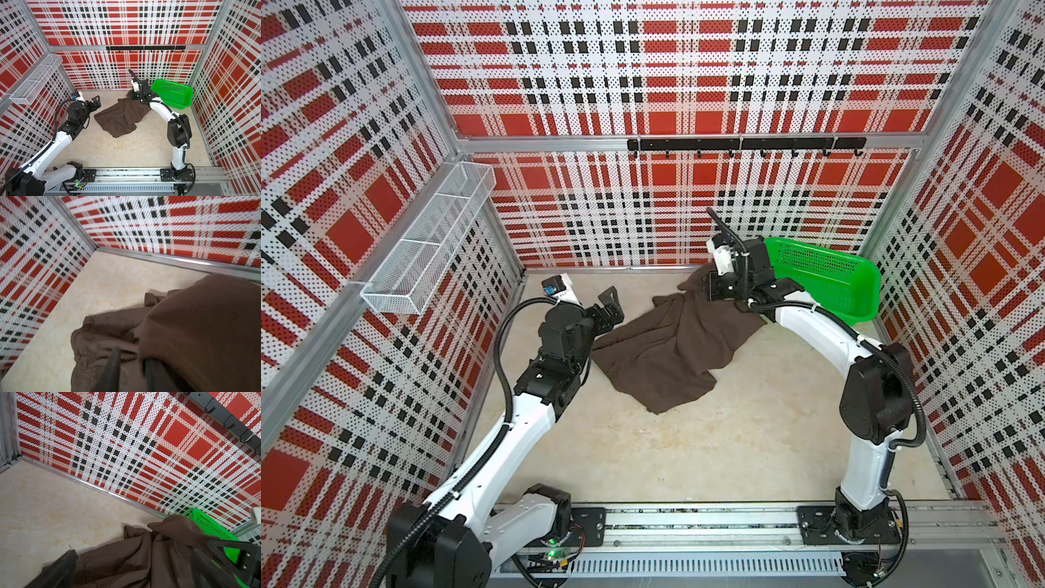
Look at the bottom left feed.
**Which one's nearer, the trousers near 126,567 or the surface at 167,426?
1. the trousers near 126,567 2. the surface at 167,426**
1

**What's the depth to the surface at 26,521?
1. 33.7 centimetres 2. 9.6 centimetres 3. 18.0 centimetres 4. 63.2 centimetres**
1

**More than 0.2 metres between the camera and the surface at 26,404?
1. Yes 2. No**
1

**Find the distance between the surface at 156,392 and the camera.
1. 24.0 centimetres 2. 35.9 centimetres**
2

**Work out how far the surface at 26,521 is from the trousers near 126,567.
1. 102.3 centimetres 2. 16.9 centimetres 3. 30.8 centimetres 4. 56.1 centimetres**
3

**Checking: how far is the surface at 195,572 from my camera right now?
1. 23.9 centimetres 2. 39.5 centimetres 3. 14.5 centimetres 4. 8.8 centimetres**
4

